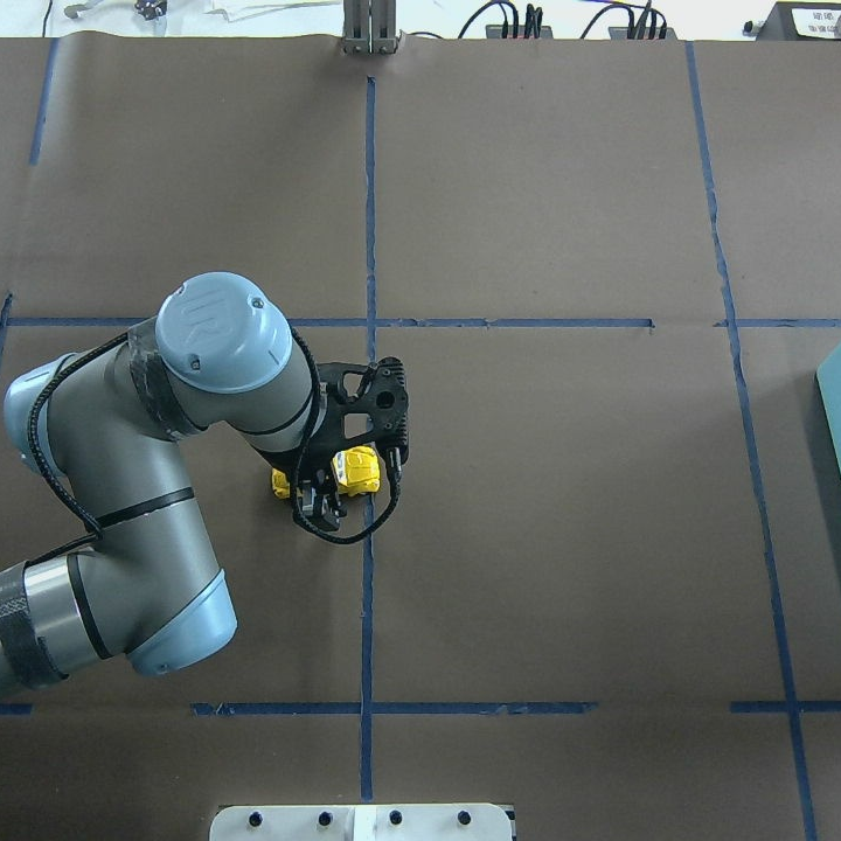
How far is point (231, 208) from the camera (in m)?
0.946
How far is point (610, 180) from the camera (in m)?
0.970
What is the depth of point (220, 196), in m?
0.953
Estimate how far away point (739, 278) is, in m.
0.926
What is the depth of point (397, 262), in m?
0.928
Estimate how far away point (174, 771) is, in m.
0.737
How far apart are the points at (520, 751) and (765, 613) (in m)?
0.275
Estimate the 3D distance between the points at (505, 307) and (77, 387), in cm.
51.0
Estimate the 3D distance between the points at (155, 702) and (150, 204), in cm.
54.8
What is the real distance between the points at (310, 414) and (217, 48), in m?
0.651
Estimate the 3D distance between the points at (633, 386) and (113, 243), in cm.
60.2
